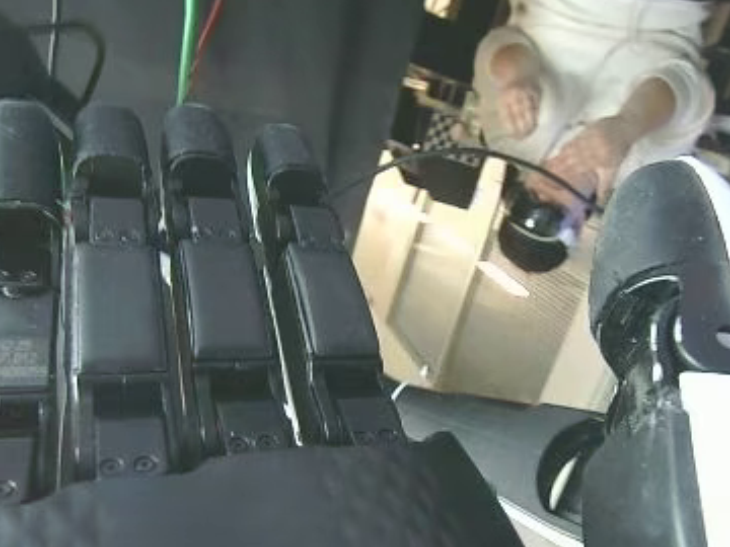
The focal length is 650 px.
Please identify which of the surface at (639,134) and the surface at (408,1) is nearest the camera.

surface at (408,1)

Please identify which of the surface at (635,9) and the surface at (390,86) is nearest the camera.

surface at (390,86)

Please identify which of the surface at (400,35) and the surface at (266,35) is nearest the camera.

surface at (266,35)

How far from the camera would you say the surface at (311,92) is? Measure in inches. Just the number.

34.7

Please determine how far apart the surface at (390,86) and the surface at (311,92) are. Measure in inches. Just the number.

5.9

